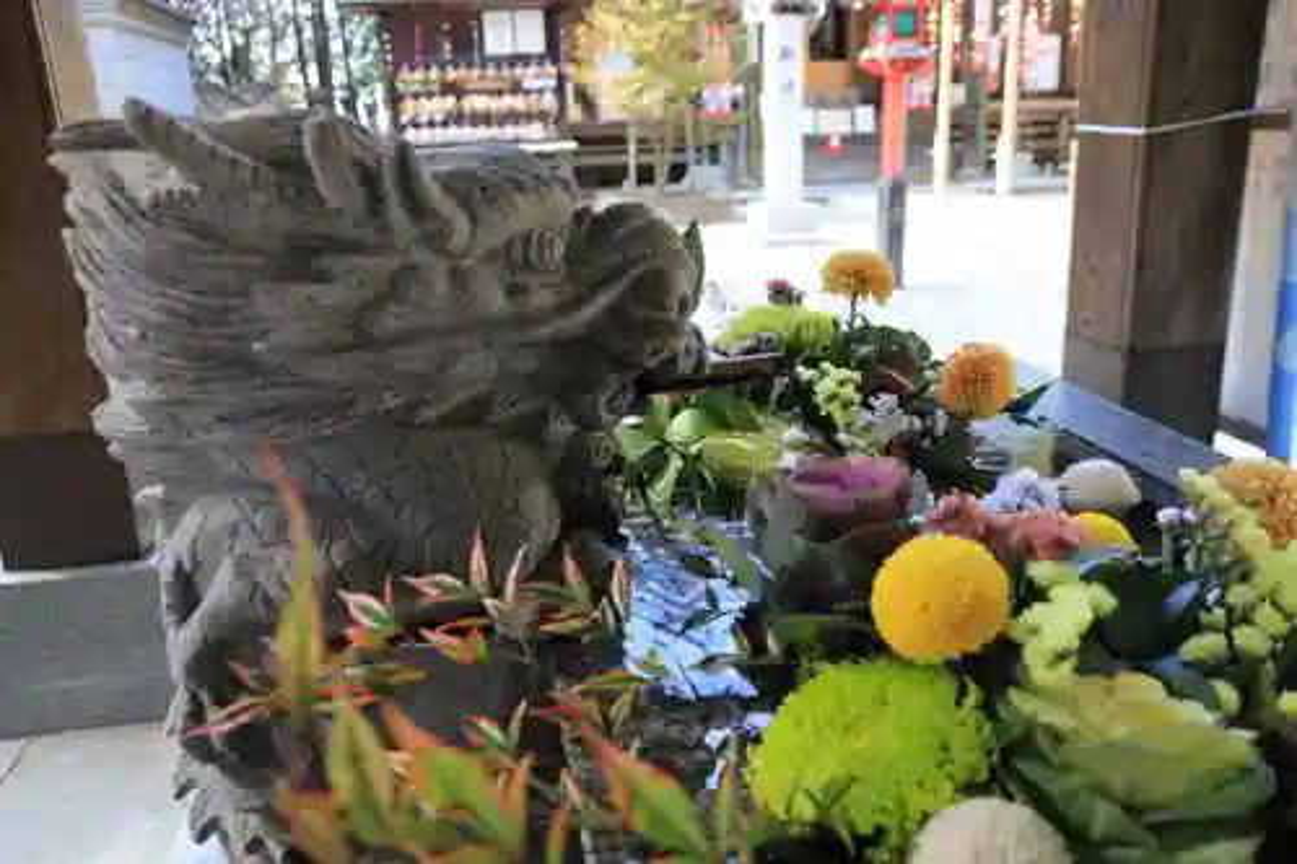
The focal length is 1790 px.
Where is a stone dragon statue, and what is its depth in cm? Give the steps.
Pixel: (343, 372)
Edges: (177, 792), (509, 149)
Size in pixels = sqrt((509 - 177)^2 + (792 - 149)^2) = 724 px
Actual size: about 44.9 cm
Depth = focal length * actual size / size in pixels = 1790 * 44.9 / 724 = 111.0 cm
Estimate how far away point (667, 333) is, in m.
1.230
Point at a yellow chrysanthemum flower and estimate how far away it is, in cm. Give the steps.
Pixel: (940, 598)
Edges: (872, 611), (1007, 585)
Size in pixels = sqrt((1007 - 872)^2 + (611 - 585)^2) = 137 px
Actual size: about 7.2 cm
Depth = focal length * actual size / size in pixels = 1790 * 7.2 / 137 = 94.1 cm
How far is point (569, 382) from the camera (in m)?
1.226
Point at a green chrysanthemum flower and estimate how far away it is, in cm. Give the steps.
Pixel: (872, 751)
Edges: (753, 774), (989, 727)
Size in pixels = sqrt((989 - 753)^2 + (774 - 727)^2) = 241 px
Actual size: about 12.8 cm
Depth = focal length * actual size / size in pixels = 1790 * 12.8 / 241 = 95.1 cm
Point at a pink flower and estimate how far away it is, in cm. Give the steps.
Pixel: (854, 489)
Edges: (789, 483), (909, 491)
Size in pixels = sqrt((909 - 789)^2 + (491 - 483)^2) = 120 px
Actual size: about 7.6 cm
Depth = focal length * actual size / size in pixels = 1790 * 7.6 / 120 = 113.4 cm
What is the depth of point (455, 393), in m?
1.135
